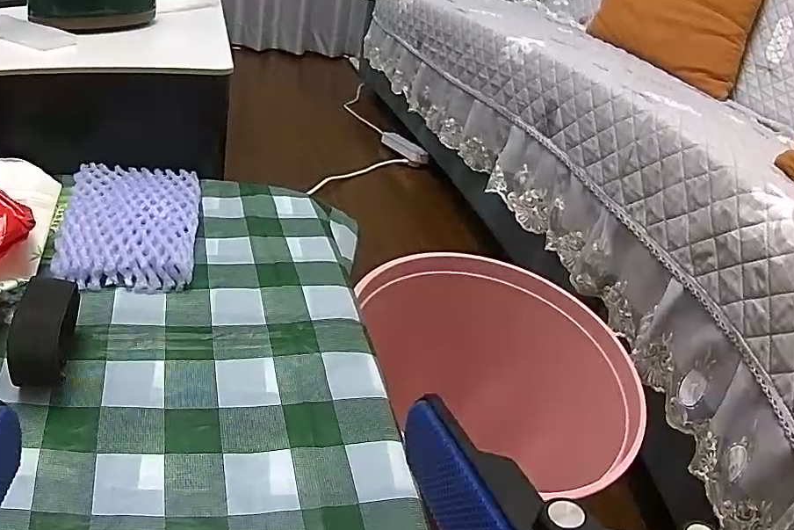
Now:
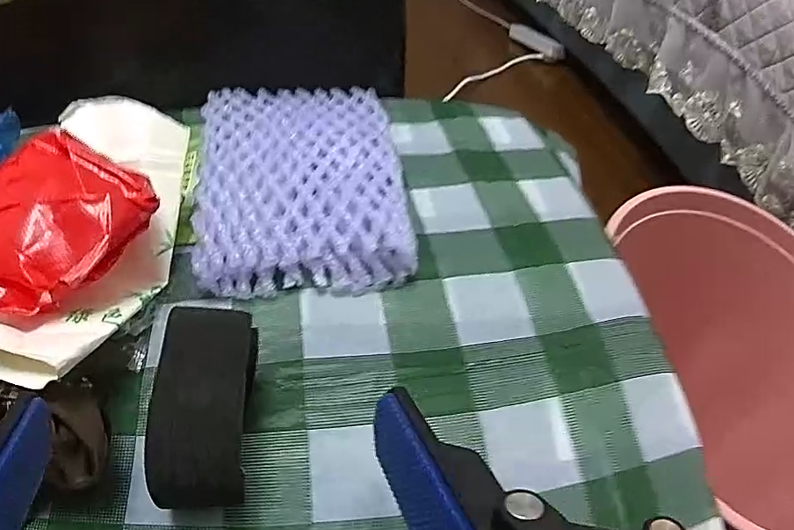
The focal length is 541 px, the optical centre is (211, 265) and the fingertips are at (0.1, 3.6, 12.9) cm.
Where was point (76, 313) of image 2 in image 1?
out of view
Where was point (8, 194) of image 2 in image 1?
out of view
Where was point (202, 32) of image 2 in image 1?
[84, 120]
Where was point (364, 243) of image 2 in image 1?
[158, 262]
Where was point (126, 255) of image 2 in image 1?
[11, 253]
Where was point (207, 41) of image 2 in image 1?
[90, 124]
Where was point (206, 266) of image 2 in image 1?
[59, 267]
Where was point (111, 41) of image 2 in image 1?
[22, 116]
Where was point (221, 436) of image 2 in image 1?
[51, 342]
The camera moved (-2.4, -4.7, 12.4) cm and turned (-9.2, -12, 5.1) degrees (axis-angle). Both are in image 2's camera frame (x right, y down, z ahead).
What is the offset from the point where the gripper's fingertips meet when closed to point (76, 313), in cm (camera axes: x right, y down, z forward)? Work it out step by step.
Match in image 1: out of view, so can't triangulate
Depth by eye ≈ 19.0 cm
Right of the camera = (x - centre x) * depth / focal length = (76 - 211) * 19.0 / 541 = -4.7 cm
Down from the camera = (y - centre y) * depth / focal length = (313 - 265) * 19.0 / 541 = 1.7 cm
From the fingertips = (right, down, depth) - fingertips = (-4.7, 1.7, 19.0) - (0.1, 3.6, 12.9) = (-4.8, -1.9, 6.1) cm
Between the fingers? no
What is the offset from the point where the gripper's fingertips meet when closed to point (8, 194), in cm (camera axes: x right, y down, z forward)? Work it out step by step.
Match in image 1: out of view, so can't triangulate
Depth by eye ≈ 19.6 cm
Right of the camera ≈ -7.8 cm
Down from the camera ≈ -2.7 cm
From the fingertips = (right, down, depth) - fingertips = (-7.8, -2.7, 19.6) - (0.1, 3.6, 12.9) = (-7.9, -6.3, 6.7) cm
Between the fingers? no
